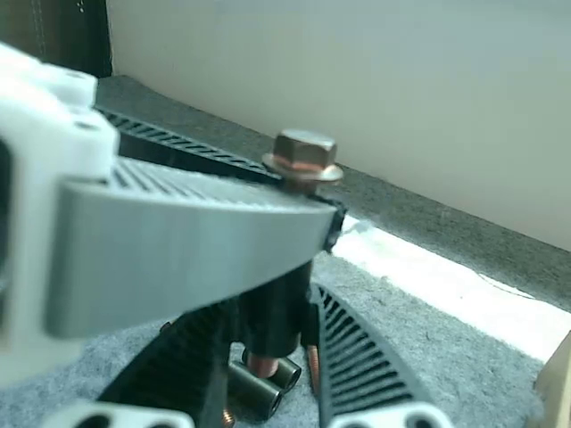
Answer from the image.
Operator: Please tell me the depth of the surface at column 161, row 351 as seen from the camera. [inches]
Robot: It's 3.6 inches away.
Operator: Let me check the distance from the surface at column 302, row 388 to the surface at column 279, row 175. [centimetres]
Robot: Roughly 18.7 centimetres.
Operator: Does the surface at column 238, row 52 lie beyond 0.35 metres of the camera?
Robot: Yes.
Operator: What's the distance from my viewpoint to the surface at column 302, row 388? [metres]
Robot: 0.244 metres.
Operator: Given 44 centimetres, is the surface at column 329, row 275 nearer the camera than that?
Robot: Yes.
